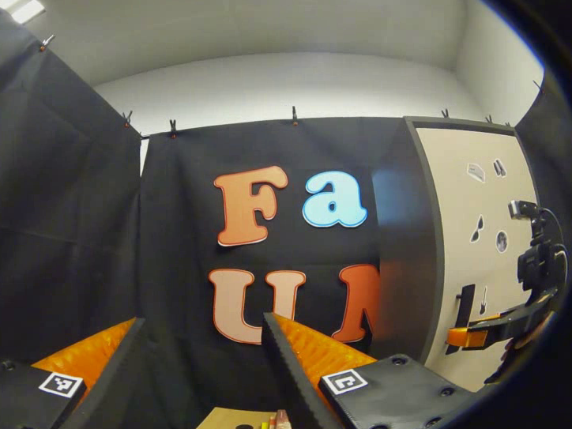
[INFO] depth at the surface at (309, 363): 9.4 centimeters.
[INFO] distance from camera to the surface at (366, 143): 98.4 centimeters.
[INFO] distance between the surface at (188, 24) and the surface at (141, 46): 48.5 centimeters.
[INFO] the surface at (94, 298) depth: 52.8 centimeters.
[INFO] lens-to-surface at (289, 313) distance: 76.9 centimeters.
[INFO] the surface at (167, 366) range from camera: 67.7 centimeters.
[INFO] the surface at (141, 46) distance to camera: 139.1 centimeters.
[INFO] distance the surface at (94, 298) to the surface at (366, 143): 116.0 centimeters.
